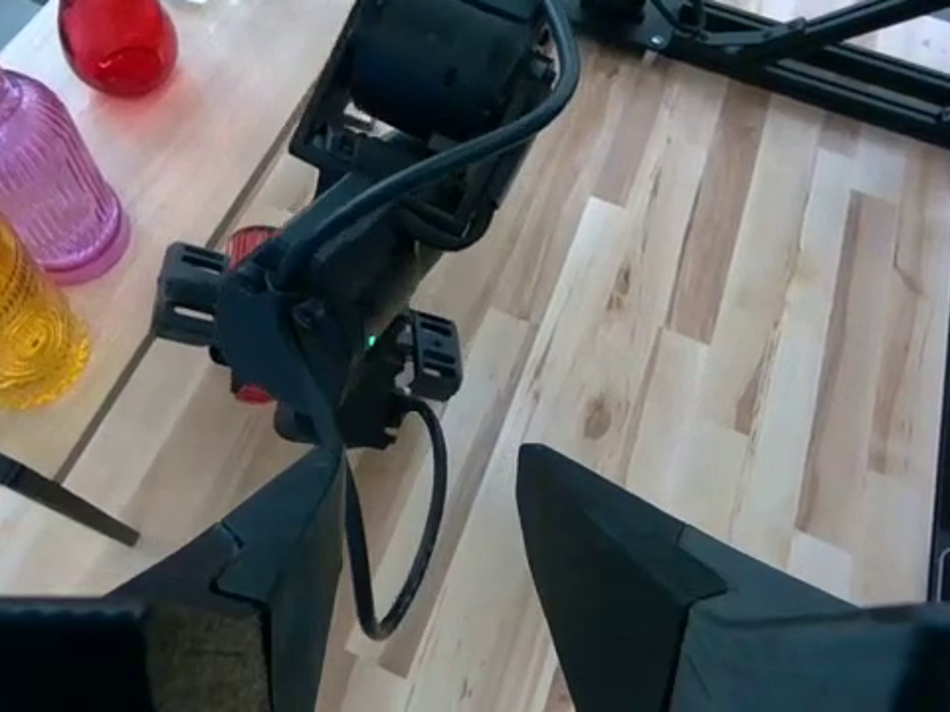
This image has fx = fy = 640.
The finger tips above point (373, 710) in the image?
yes
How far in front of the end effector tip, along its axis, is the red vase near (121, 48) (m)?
roughly 0.325 m
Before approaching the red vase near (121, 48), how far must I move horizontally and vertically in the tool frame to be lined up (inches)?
left 6.6 in / up 4.0 in
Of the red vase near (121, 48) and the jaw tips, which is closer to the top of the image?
the red vase near (121, 48)
